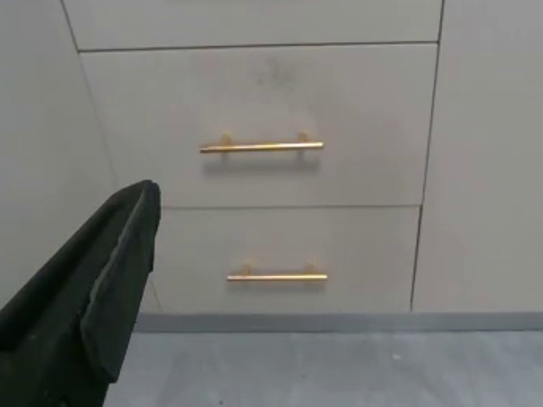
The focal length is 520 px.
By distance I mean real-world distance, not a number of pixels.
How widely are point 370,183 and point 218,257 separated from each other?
279mm

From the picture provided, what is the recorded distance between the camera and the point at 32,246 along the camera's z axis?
85.8 cm

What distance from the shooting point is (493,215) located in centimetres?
74.9

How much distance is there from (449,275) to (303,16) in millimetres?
496

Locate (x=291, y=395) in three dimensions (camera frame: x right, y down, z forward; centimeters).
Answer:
(3.3, 31.5, 83.7)

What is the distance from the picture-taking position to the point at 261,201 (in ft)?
2.458

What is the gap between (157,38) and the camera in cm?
60.4

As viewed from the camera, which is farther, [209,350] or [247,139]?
[209,350]

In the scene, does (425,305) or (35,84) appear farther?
(425,305)

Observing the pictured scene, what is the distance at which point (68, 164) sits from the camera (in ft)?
2.410

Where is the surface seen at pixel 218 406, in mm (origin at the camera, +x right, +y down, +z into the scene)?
(-85, 331, 839)

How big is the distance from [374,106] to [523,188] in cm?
26.6

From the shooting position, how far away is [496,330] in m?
0.869

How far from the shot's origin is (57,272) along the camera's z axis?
91 mm

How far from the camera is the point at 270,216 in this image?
2.514 ft

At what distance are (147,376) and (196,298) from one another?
0.496 ft

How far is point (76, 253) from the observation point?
96 millimetres

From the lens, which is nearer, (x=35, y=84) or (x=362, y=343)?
(x=35, y=84)

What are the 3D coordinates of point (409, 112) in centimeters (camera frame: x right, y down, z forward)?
(17.7, -11.6, 64.5)

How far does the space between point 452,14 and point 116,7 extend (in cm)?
37.5

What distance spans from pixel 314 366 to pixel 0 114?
600mm
